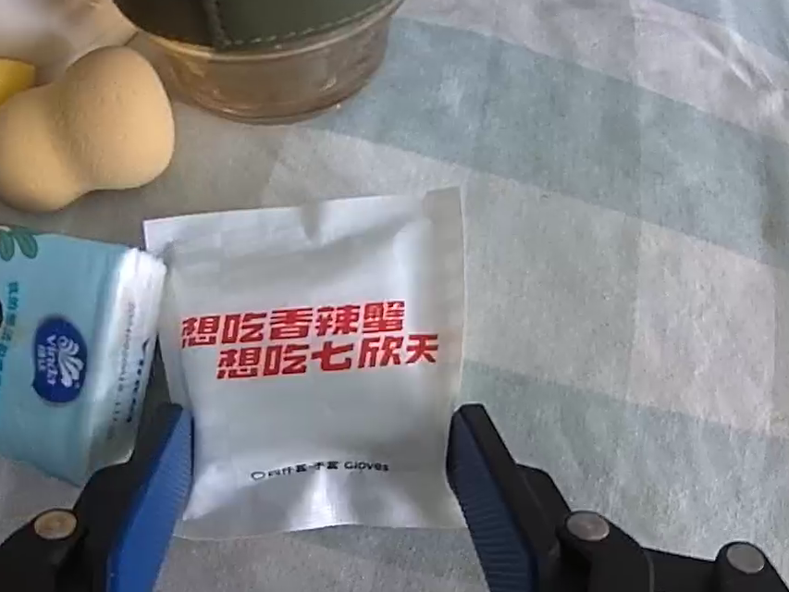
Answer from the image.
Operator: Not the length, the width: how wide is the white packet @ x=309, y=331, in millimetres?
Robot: 67 mm
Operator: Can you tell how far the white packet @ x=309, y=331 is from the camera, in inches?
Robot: 5 in
